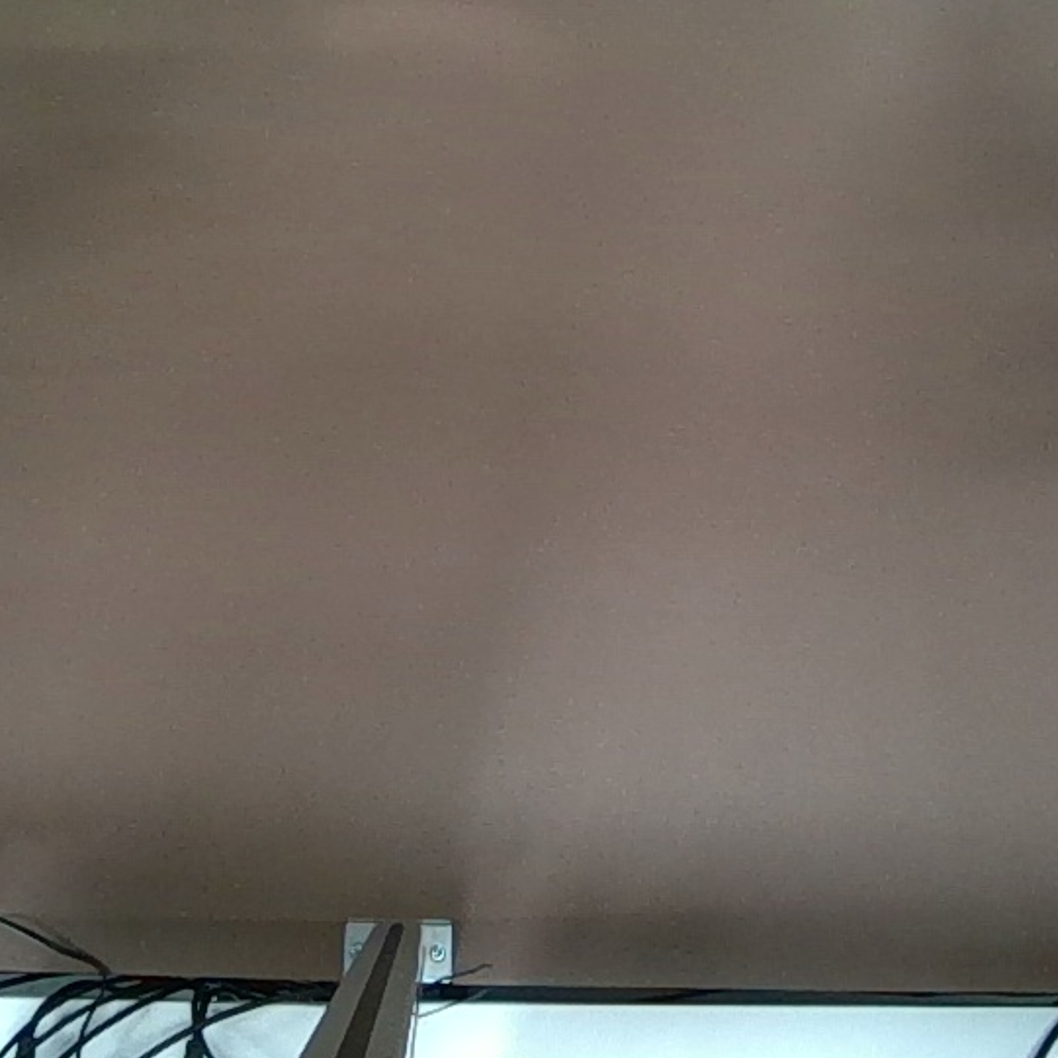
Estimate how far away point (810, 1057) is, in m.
0.943
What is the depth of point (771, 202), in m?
1.156
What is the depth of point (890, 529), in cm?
106.0
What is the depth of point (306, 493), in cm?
107.2
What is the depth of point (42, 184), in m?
1.159
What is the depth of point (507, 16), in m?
1.210
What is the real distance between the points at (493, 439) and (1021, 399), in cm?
45.6
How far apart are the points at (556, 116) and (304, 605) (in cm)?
50.2
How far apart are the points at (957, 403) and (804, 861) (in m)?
0.402
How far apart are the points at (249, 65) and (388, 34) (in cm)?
13.5
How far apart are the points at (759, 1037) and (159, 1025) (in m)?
0.446
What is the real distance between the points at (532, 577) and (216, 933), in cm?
36.5
